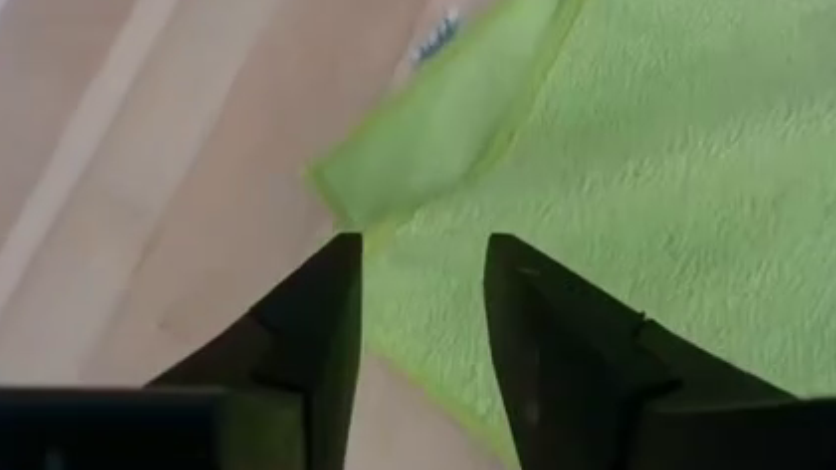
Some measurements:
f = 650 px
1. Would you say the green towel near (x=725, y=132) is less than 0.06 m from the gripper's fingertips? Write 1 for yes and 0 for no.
0
